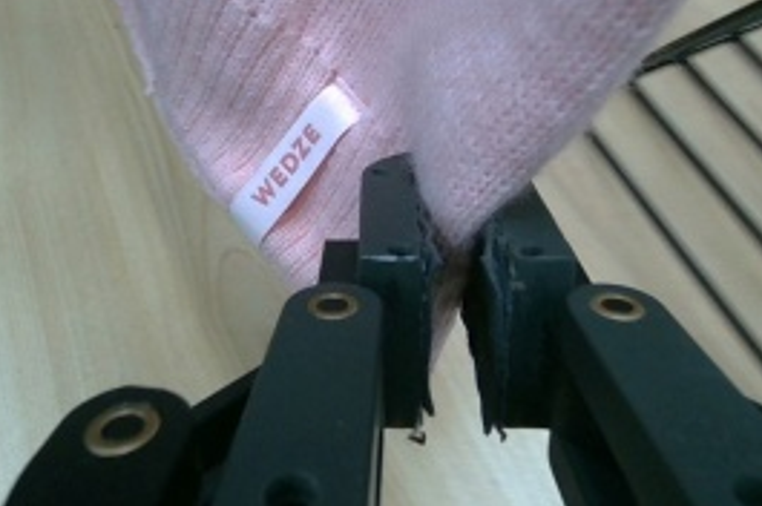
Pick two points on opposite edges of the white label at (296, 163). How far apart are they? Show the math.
Actual size: about 1.2 cm
Opposite edges: (275, 146), (313, 177)
Apparent size = sqrt((313 - 275)^2 + (177 - 146)^2) = 49 px
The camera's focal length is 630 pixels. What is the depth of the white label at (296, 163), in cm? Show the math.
Depth = focal length * actual size / apparent size = 630 * 1.2 / 49 = 15.4 cm
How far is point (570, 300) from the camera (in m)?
0.070
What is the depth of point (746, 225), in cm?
24.8
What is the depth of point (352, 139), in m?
0.131
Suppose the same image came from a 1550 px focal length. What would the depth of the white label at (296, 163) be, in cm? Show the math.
Depth = focal length * actual size / apparent size = 1550 * 1.2 / 49 = 38.0 cm
